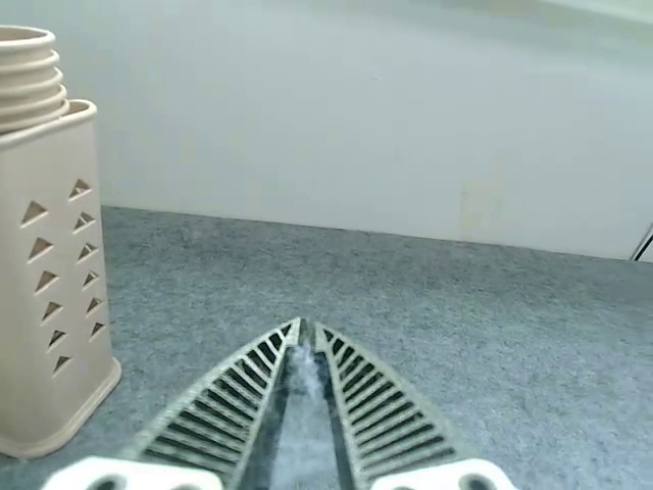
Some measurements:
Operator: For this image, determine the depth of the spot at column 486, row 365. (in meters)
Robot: roughly 0.331 m
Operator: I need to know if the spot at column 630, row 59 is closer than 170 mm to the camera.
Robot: no
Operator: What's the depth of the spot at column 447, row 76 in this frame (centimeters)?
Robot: roughly 42.5 cm
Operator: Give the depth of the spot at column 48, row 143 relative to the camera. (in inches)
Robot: roughly 6.9 in
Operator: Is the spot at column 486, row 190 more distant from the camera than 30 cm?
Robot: yes
